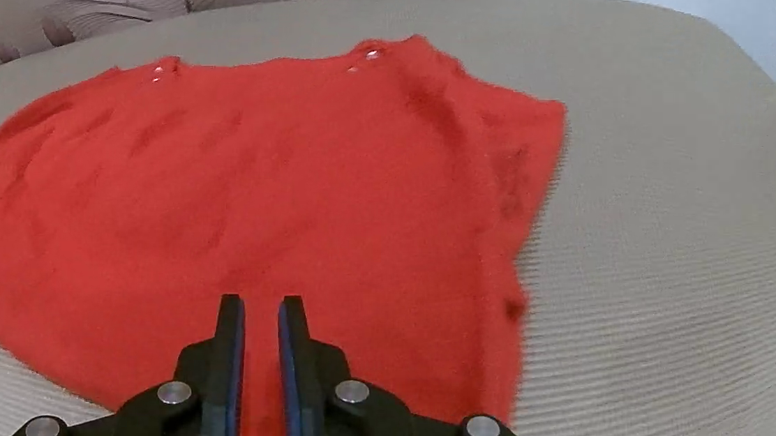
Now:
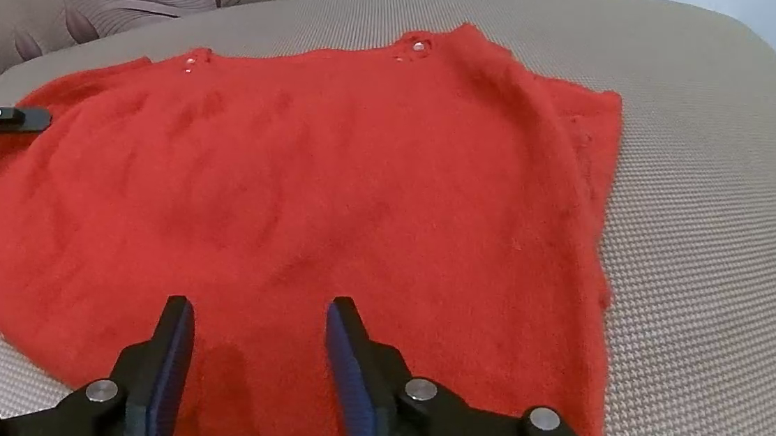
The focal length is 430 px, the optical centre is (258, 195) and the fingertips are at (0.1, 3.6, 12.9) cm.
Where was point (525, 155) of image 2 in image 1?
[452, 169]
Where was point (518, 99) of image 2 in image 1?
[450, 114]
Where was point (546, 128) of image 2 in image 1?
[468, 145]
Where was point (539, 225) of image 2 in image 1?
[459, 237]
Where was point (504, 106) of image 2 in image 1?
[438, 120]
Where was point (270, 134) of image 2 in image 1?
[225, 145]
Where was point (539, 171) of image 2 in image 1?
[461, 186]
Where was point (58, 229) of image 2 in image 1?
[35, 239]
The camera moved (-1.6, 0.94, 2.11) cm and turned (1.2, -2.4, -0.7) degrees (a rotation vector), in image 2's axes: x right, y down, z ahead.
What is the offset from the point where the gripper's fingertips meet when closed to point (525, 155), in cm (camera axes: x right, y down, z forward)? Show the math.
Same point in image 1: (452, 169)
Lens distortion: too large to triangulate
Estimated depth ≈ 14.3 cm
Right of the camera ≈ 10.4 cm
Down from the camera ≈ -1.6 cm
From the fingertips = (right, down, depth) − fingertips = (10.4, -1.6, 14.3) − (0.1, 3.6, 12.9) = (10.3, -5.2, 1.4) cm
Between the fingers? no
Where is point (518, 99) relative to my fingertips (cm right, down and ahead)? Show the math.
Same point in image 1: (450, 114)
Lens distortion: too large to triangulate
Estimated depth ≈ 15.3 cm
Right of the camera ≈ 10.9 cm
Down from the camera ≈ -4.1 cm
From the fingertips = (right, down, depth) − fingertips = (10.9, -4.1, 15.3) − (0.1, 3.6, 12.9) = (10.8, -7.7, 2.4) cm
Between the fingers? no
